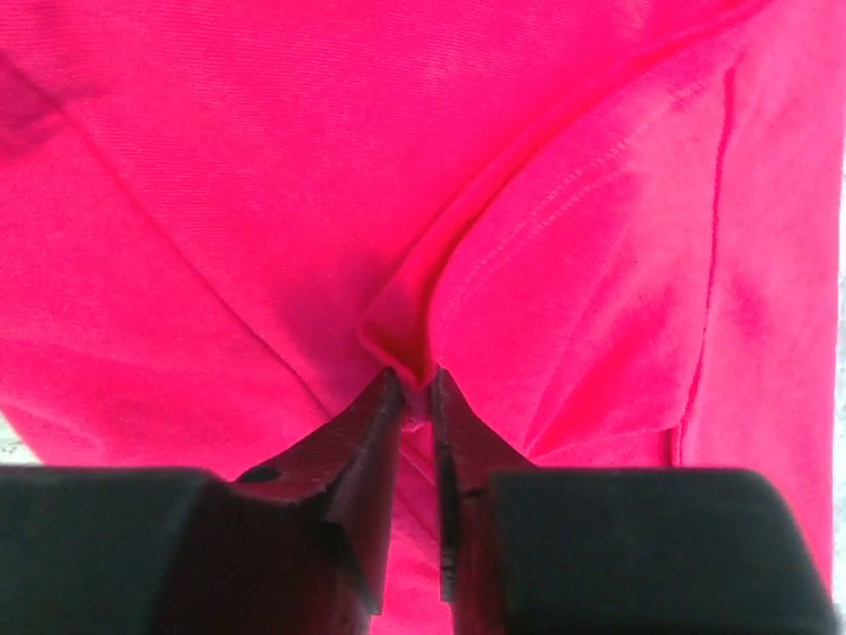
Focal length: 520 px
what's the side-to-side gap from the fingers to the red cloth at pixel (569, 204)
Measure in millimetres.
43 millimetres to the right
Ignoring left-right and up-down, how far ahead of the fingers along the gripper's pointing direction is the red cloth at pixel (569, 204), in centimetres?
3.7 centimetres
